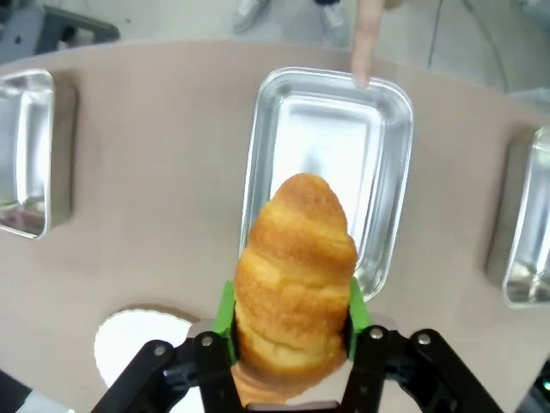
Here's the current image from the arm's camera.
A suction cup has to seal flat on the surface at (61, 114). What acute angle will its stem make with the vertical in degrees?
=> about 80 degrees
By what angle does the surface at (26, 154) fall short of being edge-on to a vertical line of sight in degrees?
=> about 89 degrees
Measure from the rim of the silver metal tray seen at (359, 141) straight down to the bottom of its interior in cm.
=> about 5.5 cm
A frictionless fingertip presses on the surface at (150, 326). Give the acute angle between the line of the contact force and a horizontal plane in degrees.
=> about 79 degrees
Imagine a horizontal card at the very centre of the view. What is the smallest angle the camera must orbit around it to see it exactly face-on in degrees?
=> about 11 degrees
